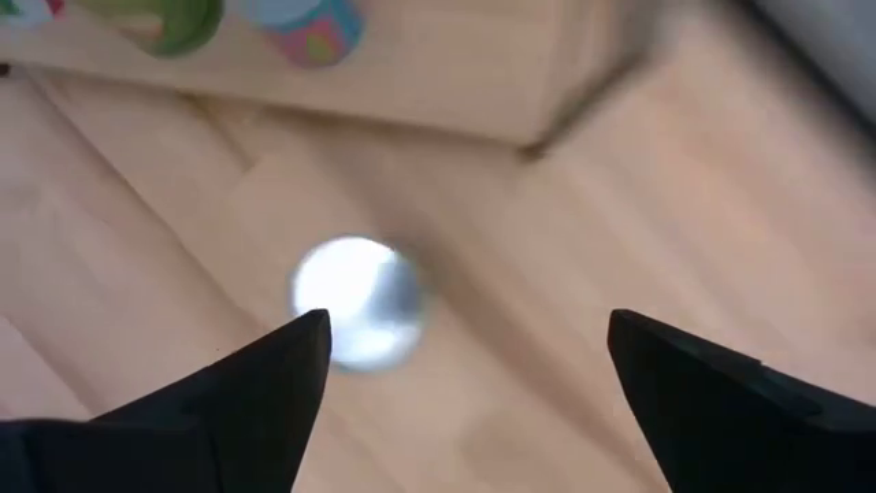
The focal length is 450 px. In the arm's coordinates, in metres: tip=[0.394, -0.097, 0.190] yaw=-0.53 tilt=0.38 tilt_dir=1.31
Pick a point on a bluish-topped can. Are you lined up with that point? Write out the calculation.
Bluish-topped can: pixel (311, 28)
Where the gripper would land: (480, 278)
Gap right in the picture ≈ -0.087 m
Gap up in the picture ≈ 0.133 m
Picture right, in the arm's axes = (cos(yaw), sin(yaw)) = (cos(-0.53), sin(-0.53)) = (0.863, -0.506)
Picture up, in the arm's axes = (-sin(yaw), cos(yaw)) = (0.506, 0.863)
Move = gap right × picture right + gap up × picture up = -0.087 × (0.863, -0.506) + 0.133 × (0.506, 0.863) = (-0.008, 0.159) m
New position = tip + move = (0.394, -0.097) + (-0.008, 0.159) = (0.386, 0.062) m
Distance to move = √((-0.008)² + 0.159²) = 0.159 m
Lined up (within 0.02 m)? 0.159 ≥ 0.02, so no
